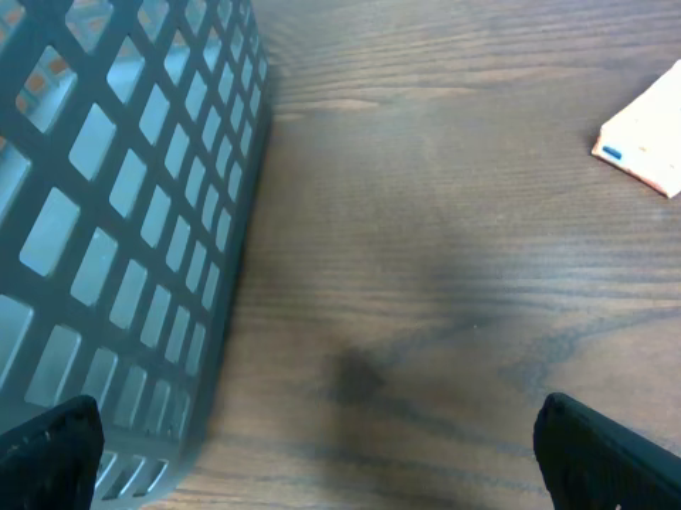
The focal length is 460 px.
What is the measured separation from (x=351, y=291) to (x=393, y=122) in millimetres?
140

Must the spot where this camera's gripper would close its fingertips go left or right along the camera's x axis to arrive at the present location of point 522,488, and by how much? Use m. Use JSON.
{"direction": "right", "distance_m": 0.091}

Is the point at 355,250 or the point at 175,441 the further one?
the point at 355,250

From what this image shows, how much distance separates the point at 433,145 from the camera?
32.8 centimetres

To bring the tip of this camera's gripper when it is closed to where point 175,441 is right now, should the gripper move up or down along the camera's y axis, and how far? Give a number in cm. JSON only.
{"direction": "down", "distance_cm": 5.3}

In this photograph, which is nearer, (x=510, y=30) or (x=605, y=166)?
(x=605, y=166)

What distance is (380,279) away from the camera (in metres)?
0.286

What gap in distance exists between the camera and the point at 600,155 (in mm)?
290

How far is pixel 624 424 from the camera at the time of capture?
8.76 inches

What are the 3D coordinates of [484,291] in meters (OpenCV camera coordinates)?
(0.082, 0.021, 0.268)

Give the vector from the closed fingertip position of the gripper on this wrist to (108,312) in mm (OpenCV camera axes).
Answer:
(-75, -14, 60)

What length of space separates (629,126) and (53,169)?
289 millimetres

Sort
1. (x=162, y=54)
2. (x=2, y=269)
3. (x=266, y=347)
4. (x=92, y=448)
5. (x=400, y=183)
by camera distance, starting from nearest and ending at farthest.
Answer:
1. (x=92, y=448)
2. (x=2, y=269)
3. (x=162, y=54)
4. (x=266, y=347)
5. (x=400, y=183)

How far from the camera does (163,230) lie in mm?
191

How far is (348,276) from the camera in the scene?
0.956ft

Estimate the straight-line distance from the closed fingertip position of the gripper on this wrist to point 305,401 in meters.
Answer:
0.171

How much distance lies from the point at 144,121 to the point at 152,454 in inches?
5.39

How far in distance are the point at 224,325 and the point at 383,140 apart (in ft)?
0.569

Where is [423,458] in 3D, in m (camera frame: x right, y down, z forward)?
(0.041, 0.102, 0.233)

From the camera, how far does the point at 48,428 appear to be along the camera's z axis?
3.00 inches

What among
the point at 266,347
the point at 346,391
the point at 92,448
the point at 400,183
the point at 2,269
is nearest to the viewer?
the point at 92,448

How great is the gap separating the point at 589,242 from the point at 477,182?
76 millimetres

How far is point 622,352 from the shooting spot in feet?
0.781

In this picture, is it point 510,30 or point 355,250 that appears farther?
point 510,30

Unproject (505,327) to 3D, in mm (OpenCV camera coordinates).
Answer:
(90, 40, 256)

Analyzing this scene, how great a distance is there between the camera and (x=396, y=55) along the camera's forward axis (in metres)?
0.384

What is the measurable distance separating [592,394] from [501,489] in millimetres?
65
